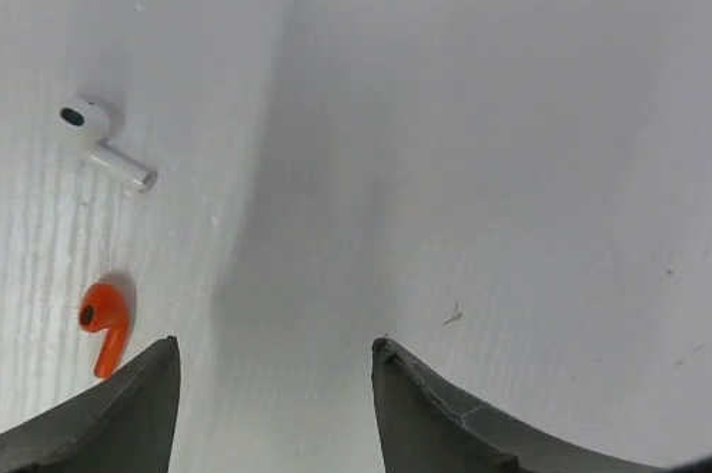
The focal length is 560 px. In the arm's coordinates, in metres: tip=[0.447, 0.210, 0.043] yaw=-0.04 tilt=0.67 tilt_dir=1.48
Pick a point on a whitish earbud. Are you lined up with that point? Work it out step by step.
Whitish earbud: pixel (84, 120)
Going straight down, the gripper lands at: (272, 319)
Offset right in the picture ≈ -0.050 m
Offset up in the picture ≈ 0.061 m
Picture right, in the arm's axes = (cos(yaw), sin(yaw)) = (cos(-0.04), sin(-0.04)) = (0.999, -0.040)
Picture up, in the arm's axes = (-sin(yaw), cos(yaw)) = (0.040, 0.999)
Move = offset right × picture right + offset up × picture up = -0.050 × (0.999, -0.040) + 0.061 × (0.040, 0.999) = (-0.048, 0.063) m
New position = tip + move = (0.447, 0.210) + (-0.048, 0.063) = (0.399, 0.273) m
Distance to move = √((-0.048)² + 0.063²) = 0.079 m
Lined up (within 0.02 m)? 0.079 ≥ 0.02, so no
